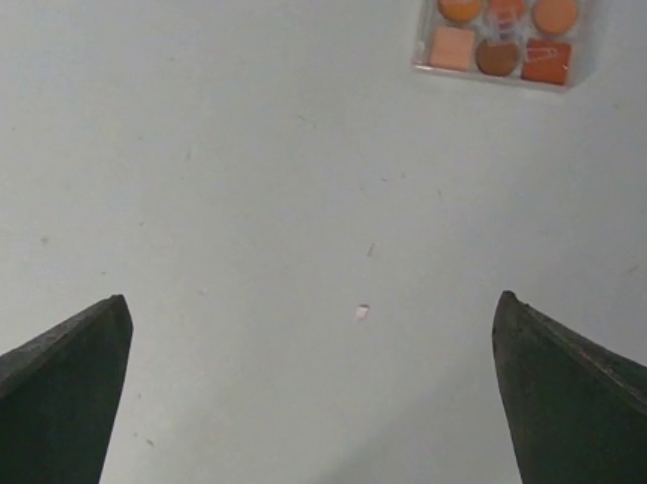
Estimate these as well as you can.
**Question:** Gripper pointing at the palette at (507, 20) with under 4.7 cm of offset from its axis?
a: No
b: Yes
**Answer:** a: No

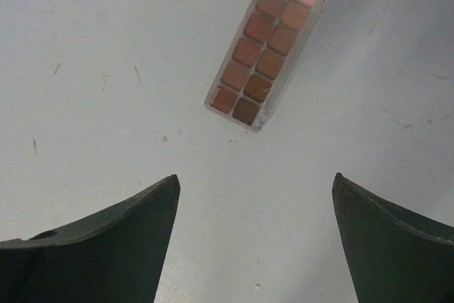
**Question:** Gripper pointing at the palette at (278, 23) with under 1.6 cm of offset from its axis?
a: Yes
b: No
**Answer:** b: No

